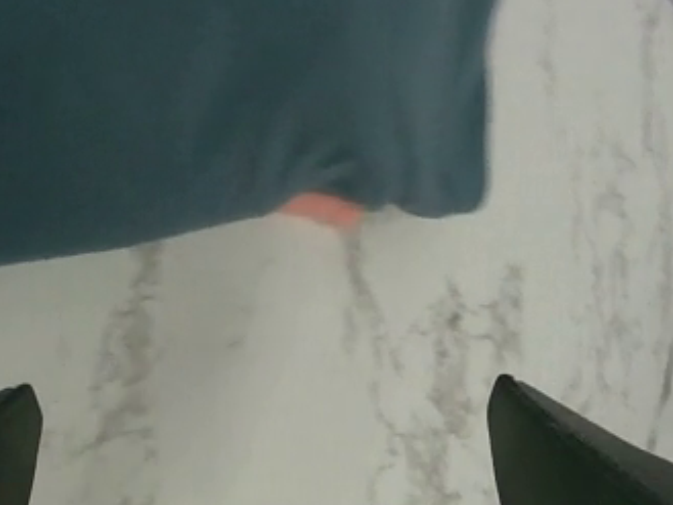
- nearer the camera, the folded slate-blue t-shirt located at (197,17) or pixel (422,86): the folded slate-blue t-shirt located at (197,17)
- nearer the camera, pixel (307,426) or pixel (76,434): pixel (76,434)
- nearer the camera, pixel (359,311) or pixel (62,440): pixel (62,440)
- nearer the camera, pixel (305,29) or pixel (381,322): pixel (305,29)
